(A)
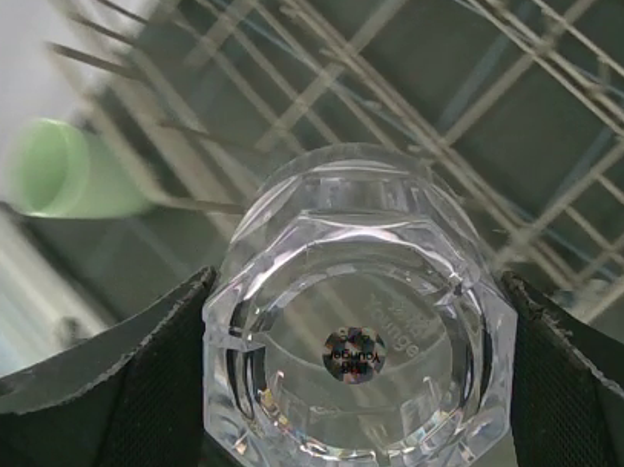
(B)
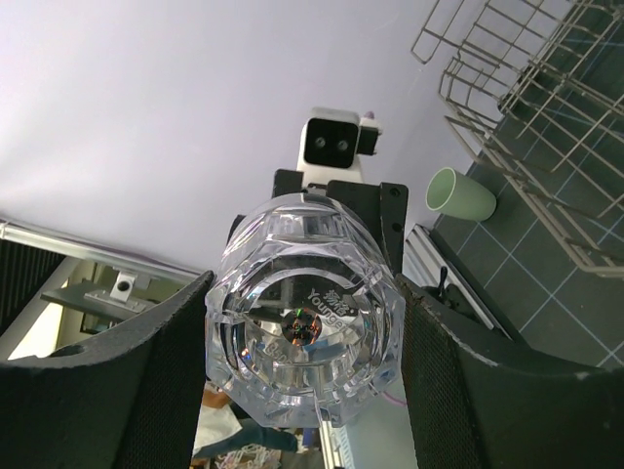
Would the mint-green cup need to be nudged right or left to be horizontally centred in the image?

left

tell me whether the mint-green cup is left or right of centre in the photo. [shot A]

left

